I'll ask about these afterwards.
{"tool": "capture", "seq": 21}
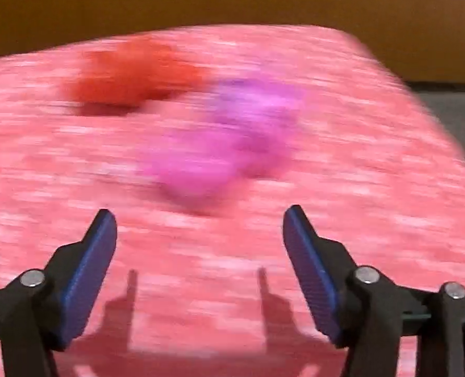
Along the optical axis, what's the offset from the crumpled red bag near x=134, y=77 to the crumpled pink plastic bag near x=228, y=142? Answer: about -1.5 inches
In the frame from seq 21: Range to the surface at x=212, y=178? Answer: about 7.4 inches
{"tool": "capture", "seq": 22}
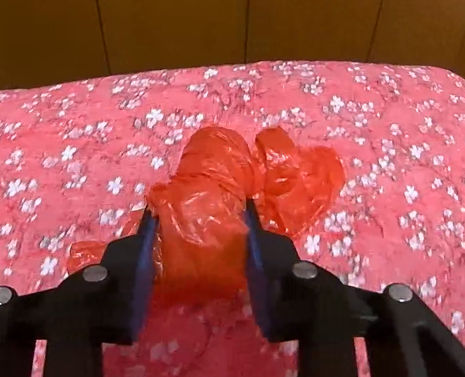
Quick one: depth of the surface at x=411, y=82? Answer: about 9.6 inches
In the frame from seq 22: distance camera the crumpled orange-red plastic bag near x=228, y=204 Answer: about 4.3 inches
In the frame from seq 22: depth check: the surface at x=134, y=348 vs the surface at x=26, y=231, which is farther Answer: the surface at x=26, y=231
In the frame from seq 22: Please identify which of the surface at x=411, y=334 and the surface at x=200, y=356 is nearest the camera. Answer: the surface at x=411, y=334
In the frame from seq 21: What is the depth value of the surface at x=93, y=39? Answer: about 33.8 inches
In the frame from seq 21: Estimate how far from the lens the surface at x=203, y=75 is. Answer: about 11.0 inches
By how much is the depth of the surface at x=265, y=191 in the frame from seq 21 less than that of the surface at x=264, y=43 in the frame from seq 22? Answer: 22.4 inches
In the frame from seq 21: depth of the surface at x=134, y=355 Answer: about 5.6 inches
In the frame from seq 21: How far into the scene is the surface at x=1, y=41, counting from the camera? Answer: about 31.4 inches
